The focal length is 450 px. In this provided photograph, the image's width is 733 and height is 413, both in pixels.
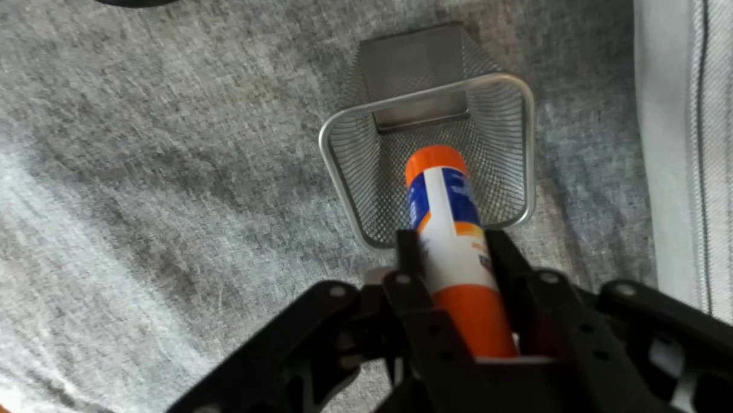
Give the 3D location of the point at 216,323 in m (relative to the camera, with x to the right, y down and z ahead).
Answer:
(-0.134, 0.105, 0.400)

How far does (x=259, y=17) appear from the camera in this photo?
0.269 meters

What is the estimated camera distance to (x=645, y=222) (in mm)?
328

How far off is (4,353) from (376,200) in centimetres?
43.1

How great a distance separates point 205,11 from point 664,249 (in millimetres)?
307

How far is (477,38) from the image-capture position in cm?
27.4

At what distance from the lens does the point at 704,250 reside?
7.95 inches

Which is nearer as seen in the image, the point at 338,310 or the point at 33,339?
the point at 338,310

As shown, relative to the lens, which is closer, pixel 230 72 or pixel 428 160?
pixel 428 160

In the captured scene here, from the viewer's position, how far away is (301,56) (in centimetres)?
28.4

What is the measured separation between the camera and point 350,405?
0.432 metres

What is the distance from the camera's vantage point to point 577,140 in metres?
0.307

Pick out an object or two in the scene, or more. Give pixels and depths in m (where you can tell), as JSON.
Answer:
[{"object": "mesh holder", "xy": [498, 141]}, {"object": "glue stick", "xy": [455, 251], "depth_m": 0.146}]

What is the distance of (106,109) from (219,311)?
0.188 metres

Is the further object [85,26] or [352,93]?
[85,26]

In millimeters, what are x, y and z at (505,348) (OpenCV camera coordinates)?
(38, 39, 121)

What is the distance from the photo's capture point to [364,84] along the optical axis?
21.9cm

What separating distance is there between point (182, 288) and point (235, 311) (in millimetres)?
49
